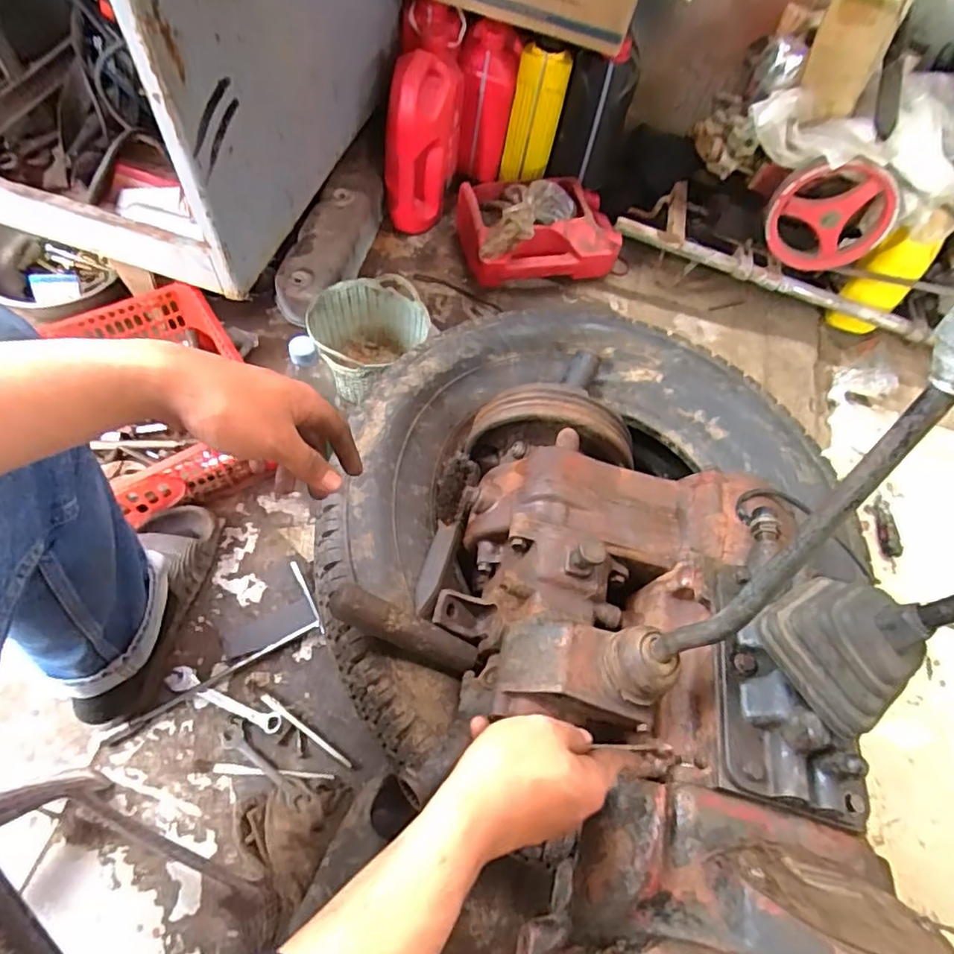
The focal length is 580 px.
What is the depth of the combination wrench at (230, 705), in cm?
75.1
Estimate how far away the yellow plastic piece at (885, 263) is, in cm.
103.1
